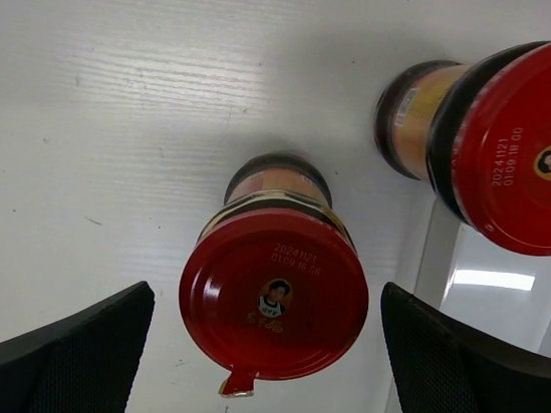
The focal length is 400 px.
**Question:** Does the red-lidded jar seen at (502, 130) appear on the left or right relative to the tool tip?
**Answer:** right

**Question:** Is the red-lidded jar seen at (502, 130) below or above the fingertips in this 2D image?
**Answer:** above

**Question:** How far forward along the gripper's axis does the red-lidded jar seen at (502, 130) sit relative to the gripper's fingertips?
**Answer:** 1.5 cm

